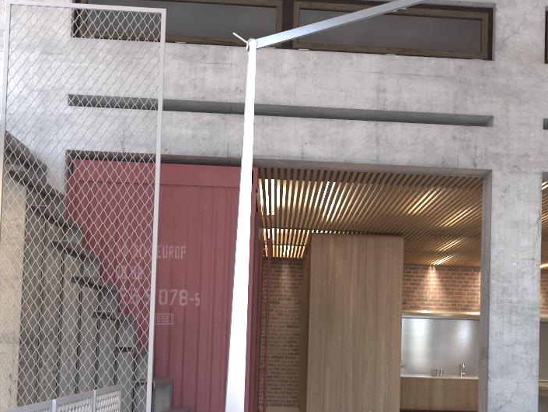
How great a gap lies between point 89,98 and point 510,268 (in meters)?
4.61

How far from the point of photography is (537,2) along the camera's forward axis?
24.4 ft

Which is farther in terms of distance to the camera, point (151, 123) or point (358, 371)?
point (358, 371)

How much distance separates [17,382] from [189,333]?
172 cm

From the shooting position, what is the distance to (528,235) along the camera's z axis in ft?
22.7

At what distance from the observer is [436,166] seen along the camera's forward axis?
7.08 m

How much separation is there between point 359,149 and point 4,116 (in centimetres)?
330

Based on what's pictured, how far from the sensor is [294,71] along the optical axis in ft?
23.9

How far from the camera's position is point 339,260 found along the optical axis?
10808mm

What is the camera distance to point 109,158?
7357 mm

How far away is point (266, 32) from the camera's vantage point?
748 centimetres

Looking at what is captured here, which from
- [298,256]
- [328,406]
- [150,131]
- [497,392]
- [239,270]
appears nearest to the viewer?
[239,270]

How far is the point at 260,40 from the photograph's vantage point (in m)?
3.27

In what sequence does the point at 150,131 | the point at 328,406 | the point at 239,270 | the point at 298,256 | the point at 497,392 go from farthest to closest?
the point at 298,256 > the point at 328,406 > the point at 150,131 > the point at 497,392 > the point at 239,270

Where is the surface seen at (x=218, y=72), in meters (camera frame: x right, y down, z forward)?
(-0.55, -1.32, 7.28)

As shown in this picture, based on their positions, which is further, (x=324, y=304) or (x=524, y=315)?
(x=324, y=304)

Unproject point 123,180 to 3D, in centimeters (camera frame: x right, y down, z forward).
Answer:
(-152, -24, 715)

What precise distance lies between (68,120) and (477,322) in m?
9.95

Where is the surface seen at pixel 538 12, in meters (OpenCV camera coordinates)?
(2.77, -2.00, 7.41)

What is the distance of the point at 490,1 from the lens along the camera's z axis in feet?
24.4

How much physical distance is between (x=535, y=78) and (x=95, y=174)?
462 cm

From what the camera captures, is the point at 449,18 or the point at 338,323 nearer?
the point at 449,18

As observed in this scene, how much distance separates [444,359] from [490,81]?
8156 mm
